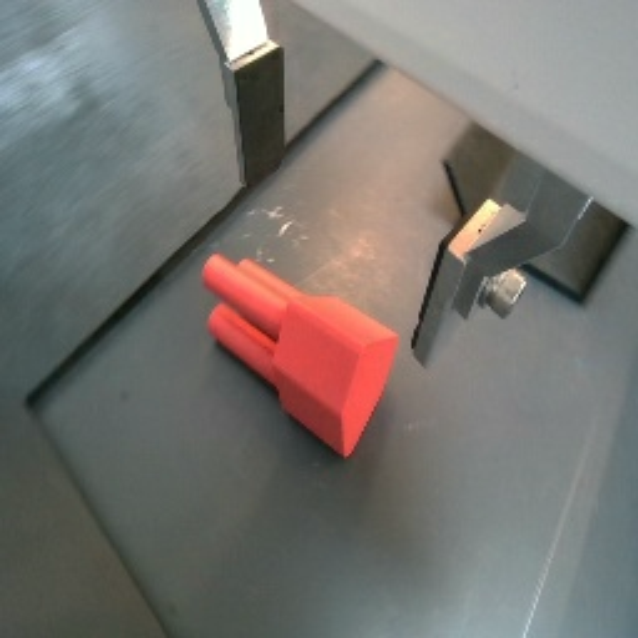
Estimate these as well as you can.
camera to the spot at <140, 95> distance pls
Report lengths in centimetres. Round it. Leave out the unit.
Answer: 26
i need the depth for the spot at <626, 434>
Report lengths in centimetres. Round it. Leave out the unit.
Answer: 20
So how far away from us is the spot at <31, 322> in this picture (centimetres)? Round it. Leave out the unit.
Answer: 22
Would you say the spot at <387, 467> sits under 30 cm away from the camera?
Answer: Yes
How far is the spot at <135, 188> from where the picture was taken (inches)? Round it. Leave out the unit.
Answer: 10
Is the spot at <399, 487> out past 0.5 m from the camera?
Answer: No
